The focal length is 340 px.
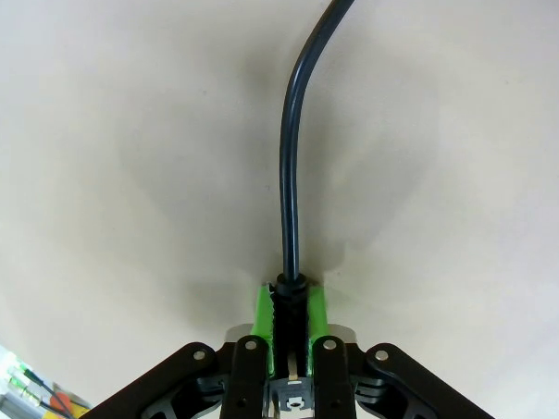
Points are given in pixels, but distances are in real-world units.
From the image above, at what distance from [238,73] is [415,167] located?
7.9 centimetres

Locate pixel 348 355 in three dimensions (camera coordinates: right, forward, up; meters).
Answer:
(0.022, 0.099, -0.047)

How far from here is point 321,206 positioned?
138 millimetres

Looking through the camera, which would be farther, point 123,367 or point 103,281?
point 123,367

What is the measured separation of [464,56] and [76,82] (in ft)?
0.54

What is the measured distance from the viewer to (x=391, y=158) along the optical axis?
0.13m

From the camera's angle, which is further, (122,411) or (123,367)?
(123,367)

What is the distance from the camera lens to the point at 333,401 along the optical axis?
7.3cm

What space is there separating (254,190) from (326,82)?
5.1cm

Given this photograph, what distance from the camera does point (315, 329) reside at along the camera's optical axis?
0.11m

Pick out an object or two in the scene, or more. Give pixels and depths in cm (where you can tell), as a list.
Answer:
- bare table (118, 169): 13.6 cm
- cable (289, 189)

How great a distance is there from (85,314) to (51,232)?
53 mm

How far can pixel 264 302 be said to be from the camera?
0.13 meters

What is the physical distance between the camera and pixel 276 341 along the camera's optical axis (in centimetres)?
11.9

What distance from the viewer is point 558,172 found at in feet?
0.41

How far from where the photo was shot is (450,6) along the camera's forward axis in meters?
0.10

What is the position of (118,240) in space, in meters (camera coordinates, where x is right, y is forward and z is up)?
(-0.077, 0.149, -0.015)

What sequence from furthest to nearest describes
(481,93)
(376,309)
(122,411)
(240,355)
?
(376,309), (481,93), (240,355), (122,411)
